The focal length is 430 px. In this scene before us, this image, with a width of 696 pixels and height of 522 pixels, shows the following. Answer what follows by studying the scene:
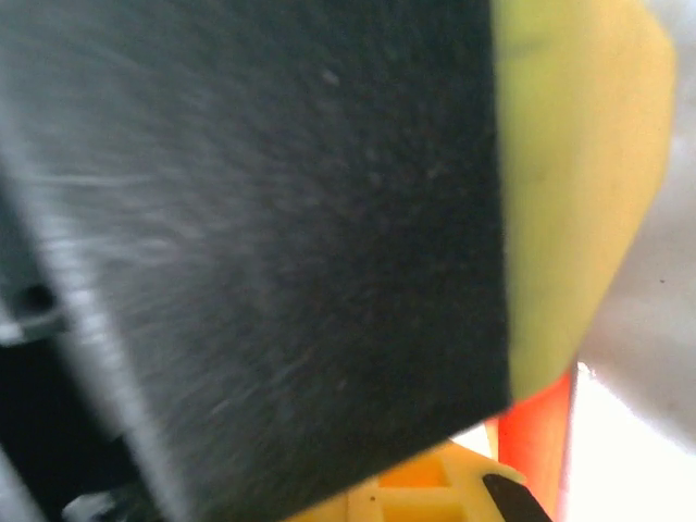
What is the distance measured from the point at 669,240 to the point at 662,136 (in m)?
0.020

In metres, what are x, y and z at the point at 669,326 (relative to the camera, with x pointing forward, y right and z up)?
(0.087, 0.066, -0.013)

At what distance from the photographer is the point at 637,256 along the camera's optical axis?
0.291 feet

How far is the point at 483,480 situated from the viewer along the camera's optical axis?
61mm

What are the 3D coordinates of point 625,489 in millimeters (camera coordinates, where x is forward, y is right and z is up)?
(99, 65, -52)

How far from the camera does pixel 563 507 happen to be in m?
0.111

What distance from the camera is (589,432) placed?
0.103 metres

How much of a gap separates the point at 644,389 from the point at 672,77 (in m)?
0.064

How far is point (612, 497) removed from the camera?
0.101m

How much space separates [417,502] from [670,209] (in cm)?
7.4

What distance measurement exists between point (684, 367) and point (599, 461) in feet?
0.105

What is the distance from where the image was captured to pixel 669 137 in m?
0.081

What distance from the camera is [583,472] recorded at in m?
0.106

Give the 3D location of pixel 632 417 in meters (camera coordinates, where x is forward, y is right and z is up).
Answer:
(0.095, 0.064, -0.034)

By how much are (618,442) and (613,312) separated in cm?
3.1

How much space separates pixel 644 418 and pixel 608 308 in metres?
0.025

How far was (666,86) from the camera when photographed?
0.253 feet

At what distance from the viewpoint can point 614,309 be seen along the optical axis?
0.307 feet
